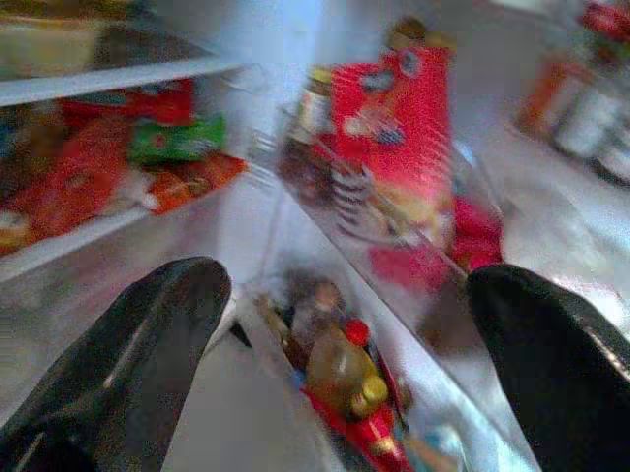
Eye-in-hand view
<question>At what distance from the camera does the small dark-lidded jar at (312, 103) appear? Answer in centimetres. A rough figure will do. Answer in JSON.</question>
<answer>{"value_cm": 59}</answer>
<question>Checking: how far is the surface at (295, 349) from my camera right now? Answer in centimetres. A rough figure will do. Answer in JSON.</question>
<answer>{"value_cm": 83}</answer>
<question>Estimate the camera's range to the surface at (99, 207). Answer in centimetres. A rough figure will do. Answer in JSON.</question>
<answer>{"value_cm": 59}</answer>
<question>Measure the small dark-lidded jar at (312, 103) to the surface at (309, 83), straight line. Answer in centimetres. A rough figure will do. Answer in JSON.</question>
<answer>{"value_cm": 3}</answer>
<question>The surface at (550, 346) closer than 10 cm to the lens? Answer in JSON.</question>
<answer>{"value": true}</answer>
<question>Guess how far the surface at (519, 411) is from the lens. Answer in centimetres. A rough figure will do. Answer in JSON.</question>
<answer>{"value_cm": 8}</answer>
